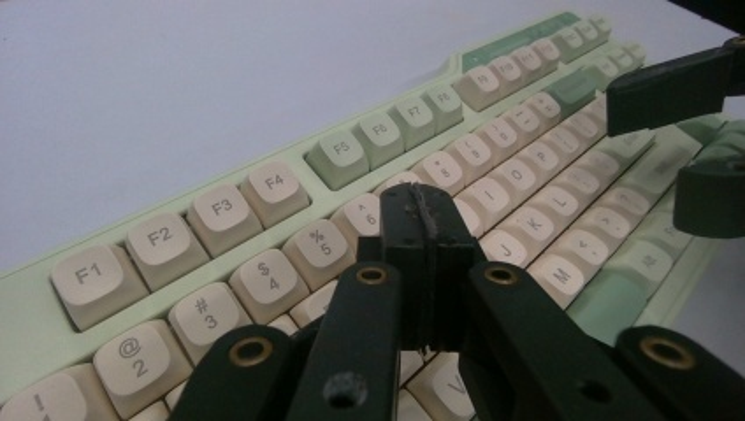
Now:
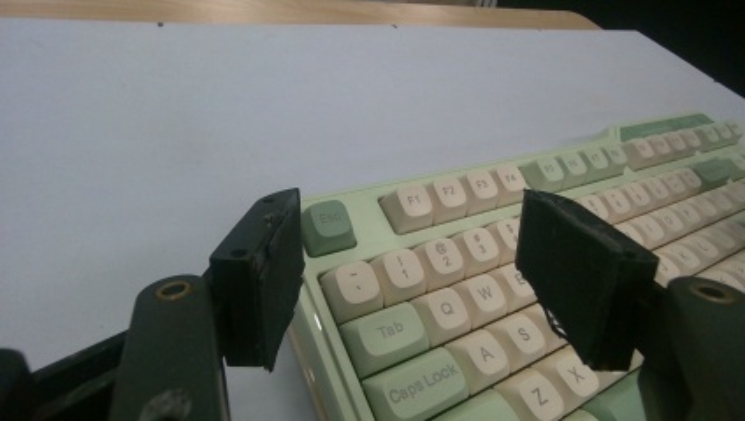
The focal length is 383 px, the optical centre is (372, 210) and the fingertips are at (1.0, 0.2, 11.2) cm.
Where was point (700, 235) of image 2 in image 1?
[556, 185]
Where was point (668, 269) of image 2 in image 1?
[510, 250]
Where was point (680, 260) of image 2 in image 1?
[528, 232]
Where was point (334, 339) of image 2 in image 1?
out of view
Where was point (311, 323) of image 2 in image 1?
out of view
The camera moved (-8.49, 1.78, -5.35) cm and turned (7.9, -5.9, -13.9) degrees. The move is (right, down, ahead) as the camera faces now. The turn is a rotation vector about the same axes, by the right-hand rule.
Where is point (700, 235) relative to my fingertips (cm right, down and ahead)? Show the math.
Same point in image 1: (556, 185)
Lens distortion: small
With the camera's turn undone = (556, 185) rotated by (-7.9, 5.9, 13.9) degrees = (603, 291)
Disparity in x = 603 - 700 = -97 px
Pixels from centre = 603 - 372 = 231 px
Depth = (focal length * move right - pixels from centre * move ahead) / disparity = (383 * (-8.49) - 231 * (-5.35)) / (-97) = (-3251.67 - (-1235.85)) / (-97) = -2015.82 / (-97) = 20.8 cm
Right of the camera ≈ 18.0 cm
Down from the camera ≈ 1.4 cm
From the fingertips = (right, down, depth) - fingertips = (18.0, 1.4, 20.8) - (1.0, 0.2, 11.2) = (17.0, 1.2, 9.6) cm
Is that point where the fingertips would close? no
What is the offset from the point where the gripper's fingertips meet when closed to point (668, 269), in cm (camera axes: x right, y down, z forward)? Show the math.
Same point in image 1: (510, 250)
Lens distortion: small
With the camera's turn undone = (510, 250) rotated by (-7.9, 5.9, 13.9) degrees = (540, 347)
Disparity in x = 540 - 668 = -128 px
Pixels from centre = 540 - 372 = 168 px
Depth = (focal length * move right - pixels from centre * move ahead) / disparity = (383 * (-8.49) - 168 * (-5.35)) / (-128) = (-3251.67 - (-898.8)) / (-128) = -2352.87 / (-128) = 18.4 cm
Right of the camera ≈ 14.4 cm
Down from the camera ≈ 2.9 cm
From the fingertips = (right, down, depth) - fingertips = (14.4, 2.9, 18.4) - (1.0, 0.2, 11.2) = (13.4, 2.7, 7.2) cm
Is that point where the fingertips would close? no
